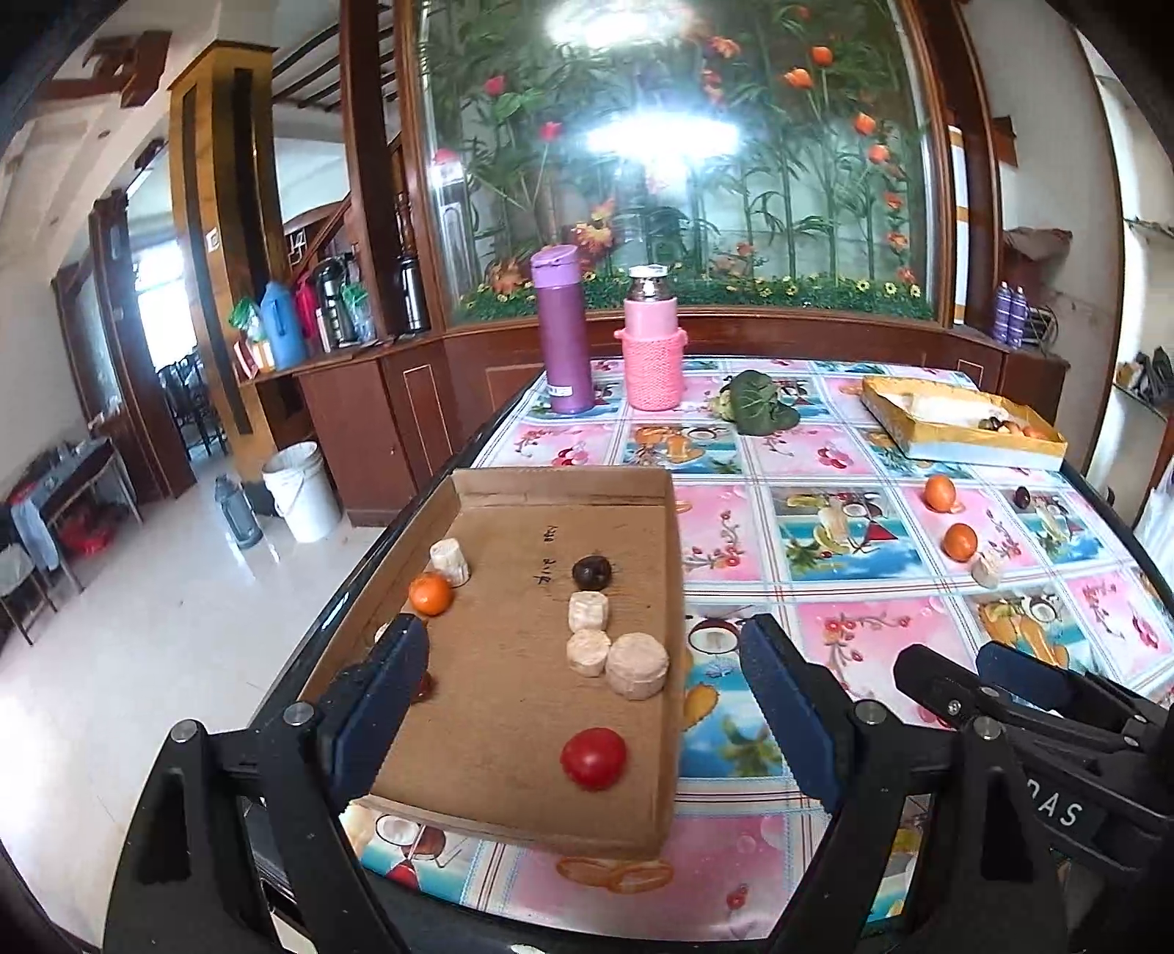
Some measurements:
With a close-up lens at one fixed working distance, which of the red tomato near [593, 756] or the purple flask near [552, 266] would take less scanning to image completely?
The red tomato
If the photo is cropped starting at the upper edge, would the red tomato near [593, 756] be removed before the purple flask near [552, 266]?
No
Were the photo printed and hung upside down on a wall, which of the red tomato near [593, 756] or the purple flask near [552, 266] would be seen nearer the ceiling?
The red tomato
